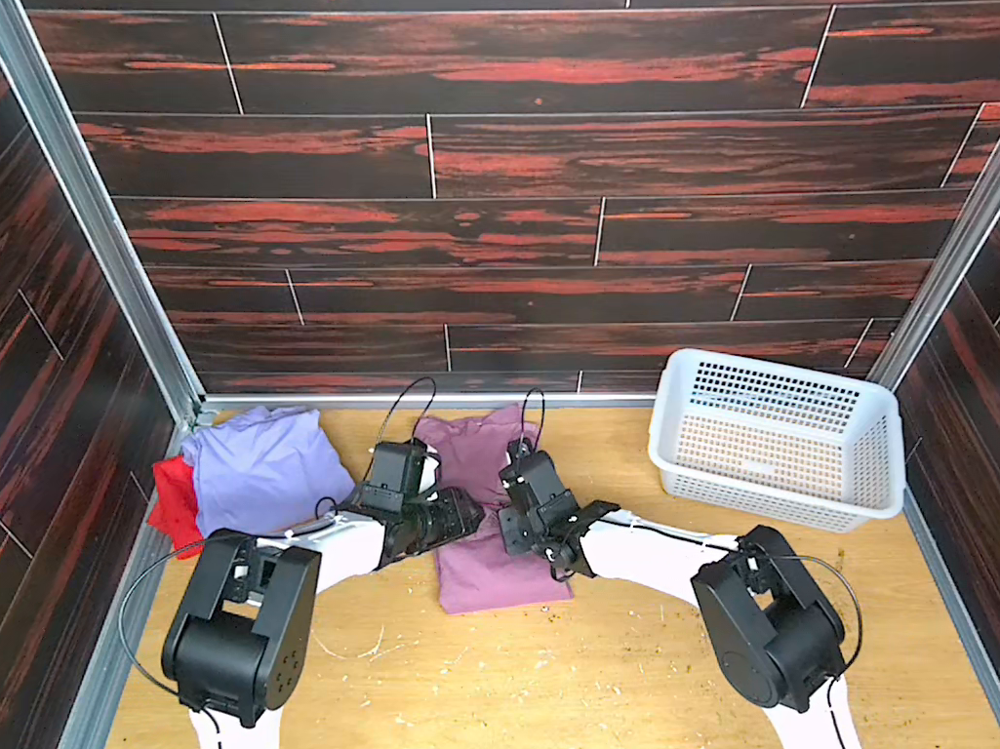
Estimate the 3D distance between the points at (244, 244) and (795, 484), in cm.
89.6
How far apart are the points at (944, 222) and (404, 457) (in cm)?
82.0
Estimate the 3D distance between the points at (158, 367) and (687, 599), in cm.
92.9
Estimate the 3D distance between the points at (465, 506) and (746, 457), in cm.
49.0
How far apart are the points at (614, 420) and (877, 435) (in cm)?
40.0
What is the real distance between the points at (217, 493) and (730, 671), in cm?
74.6
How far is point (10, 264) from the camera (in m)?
0.821
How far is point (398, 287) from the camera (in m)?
1.068
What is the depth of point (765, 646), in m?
0.577
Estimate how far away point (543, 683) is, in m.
0.924
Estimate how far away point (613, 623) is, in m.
0.969
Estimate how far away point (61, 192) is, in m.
0.921
